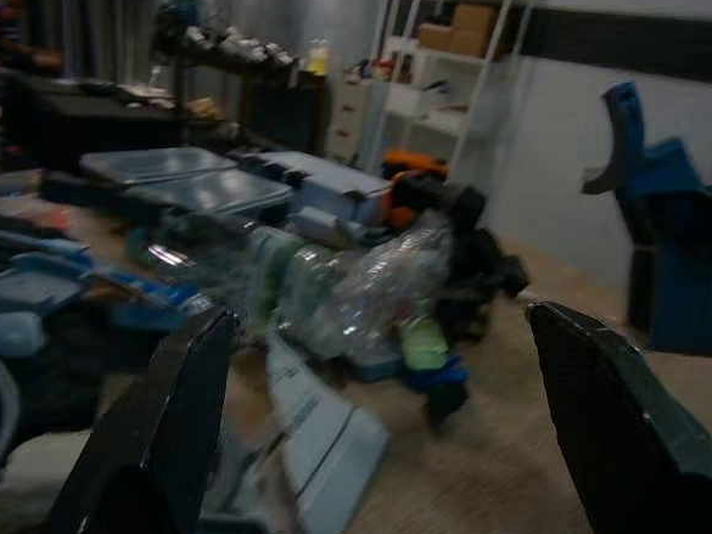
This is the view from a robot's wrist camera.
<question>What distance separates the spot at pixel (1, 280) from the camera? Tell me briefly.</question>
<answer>Around 28.0 centimeters.</answer>
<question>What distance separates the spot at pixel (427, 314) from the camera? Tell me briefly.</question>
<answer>Around 36.1 centimeters.</answer>
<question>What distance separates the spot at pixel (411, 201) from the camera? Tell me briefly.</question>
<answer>Around 52.5 centimeters.</answer>
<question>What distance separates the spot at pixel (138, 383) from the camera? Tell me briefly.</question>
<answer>Around 7.6 centimeters.</answer>
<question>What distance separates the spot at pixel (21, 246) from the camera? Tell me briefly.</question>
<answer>Around 31.3 centimeters.</answer>
